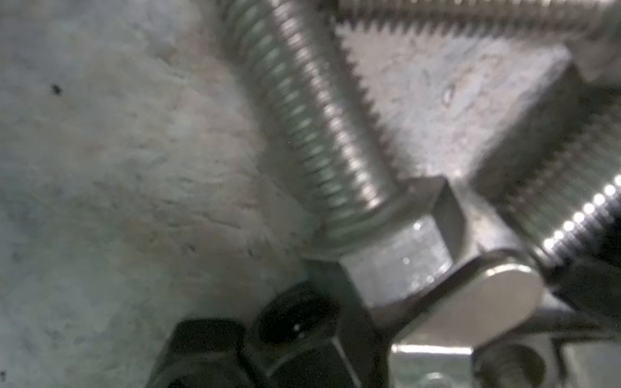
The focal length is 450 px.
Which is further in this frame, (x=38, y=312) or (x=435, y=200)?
(x=38, y=312)

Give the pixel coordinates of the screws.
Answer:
[303,80]

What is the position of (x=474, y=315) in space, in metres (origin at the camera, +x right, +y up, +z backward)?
(0.027, -0.019, -0.076)

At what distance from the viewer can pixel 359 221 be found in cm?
6.7

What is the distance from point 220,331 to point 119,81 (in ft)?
0.146

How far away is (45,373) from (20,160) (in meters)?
0.041

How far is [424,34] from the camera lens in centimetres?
7.8

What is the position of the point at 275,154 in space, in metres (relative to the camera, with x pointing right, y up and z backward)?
(-0.006, 0.007, -0.082)

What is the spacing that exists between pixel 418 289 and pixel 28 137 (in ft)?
0.226

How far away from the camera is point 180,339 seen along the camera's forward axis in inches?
3.19

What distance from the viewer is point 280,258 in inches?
3.43

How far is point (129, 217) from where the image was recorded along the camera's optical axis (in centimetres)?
8.3

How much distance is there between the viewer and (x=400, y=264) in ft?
0.209

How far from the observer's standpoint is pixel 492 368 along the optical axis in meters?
0.087

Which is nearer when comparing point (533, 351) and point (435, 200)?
point (435, 200)

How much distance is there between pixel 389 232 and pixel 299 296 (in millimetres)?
28

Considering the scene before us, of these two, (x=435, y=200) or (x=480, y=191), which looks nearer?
(x=435, y=200)

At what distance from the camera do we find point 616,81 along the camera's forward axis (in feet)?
0.230
